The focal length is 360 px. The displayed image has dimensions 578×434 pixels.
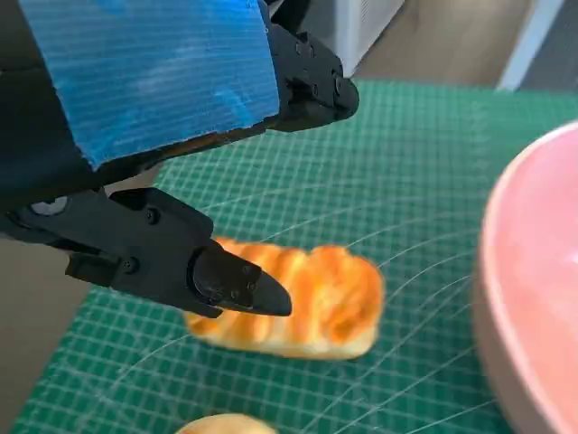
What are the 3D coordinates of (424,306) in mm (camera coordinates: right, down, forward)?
(84, 53, 218)

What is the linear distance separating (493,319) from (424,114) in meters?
0.239

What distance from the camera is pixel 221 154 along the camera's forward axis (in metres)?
0.308

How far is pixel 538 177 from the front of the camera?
0.599 ft

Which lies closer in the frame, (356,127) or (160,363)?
(160,363)

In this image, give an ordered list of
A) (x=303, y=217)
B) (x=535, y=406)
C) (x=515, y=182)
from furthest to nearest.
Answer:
(x=303, y=217)
(x=515, y=182)
(x=535, y=406)

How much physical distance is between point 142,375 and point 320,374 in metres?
0.104

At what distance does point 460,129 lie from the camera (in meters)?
0.303

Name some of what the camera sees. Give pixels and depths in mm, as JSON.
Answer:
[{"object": "loaf", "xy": [298, 302], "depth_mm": 185}]

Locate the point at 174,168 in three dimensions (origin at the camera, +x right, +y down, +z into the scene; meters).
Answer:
(-0.097, -0.043, 0.303)

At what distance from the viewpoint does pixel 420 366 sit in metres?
0.198

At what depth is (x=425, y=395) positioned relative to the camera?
0.190 metres

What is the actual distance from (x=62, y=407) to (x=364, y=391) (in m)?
0.172

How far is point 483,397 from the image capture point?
7.35 inches

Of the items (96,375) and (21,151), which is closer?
(21,151)

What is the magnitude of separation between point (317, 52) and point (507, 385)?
0.128 metres

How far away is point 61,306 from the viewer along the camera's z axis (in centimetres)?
23.6

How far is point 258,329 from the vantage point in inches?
7.11
